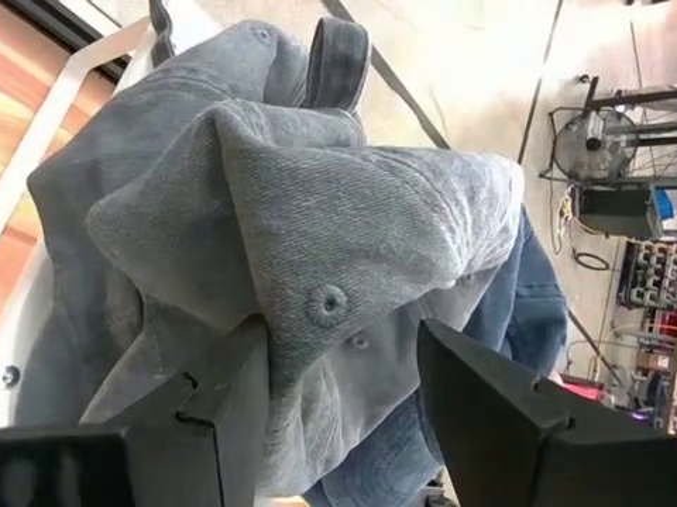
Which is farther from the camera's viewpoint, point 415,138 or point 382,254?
point 415,138

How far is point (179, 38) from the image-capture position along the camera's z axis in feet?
0.760

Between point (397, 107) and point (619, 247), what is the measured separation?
3925 mm

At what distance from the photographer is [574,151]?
370.1 centimetres

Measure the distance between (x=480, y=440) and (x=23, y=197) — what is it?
1.182 feet

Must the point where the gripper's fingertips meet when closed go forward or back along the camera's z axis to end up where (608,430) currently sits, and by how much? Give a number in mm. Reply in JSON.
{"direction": "back", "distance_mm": 50}

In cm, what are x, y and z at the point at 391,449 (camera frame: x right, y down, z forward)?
(3.3, 12.5, 29.1)

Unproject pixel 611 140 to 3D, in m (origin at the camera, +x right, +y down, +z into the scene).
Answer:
(2.123, -0.887, 3.696)

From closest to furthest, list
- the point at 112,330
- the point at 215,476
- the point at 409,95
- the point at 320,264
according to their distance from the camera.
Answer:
the point at 215,476, the point at 320,264, the point at 112,330, the point at 409,95

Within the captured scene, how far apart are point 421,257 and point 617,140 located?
14.060 ft

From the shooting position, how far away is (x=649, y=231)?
3.854 m

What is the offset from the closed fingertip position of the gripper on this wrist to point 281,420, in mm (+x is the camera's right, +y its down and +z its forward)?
(-17, 21, 1)

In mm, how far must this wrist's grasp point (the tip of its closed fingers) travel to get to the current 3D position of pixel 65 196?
121

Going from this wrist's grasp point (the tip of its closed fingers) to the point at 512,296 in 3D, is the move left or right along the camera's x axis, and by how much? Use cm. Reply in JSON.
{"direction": "right", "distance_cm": 10.1}

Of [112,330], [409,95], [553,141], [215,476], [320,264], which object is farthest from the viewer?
[553,141]

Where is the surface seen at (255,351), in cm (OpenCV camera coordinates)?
(-1.6, 1.9, 8.6)

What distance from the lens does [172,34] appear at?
229 millimetres

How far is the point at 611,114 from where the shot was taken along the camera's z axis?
12.121 feet

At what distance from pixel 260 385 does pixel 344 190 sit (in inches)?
1.80

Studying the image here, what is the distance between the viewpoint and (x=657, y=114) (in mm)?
3853

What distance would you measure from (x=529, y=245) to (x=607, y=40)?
191.16 inches

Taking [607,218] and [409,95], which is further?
[607,218]

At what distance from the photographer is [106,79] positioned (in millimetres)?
355

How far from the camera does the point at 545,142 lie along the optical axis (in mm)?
3536

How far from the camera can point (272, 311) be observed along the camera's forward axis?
100 millimetres

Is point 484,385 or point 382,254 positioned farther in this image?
point 382,254

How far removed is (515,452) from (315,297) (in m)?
0.049
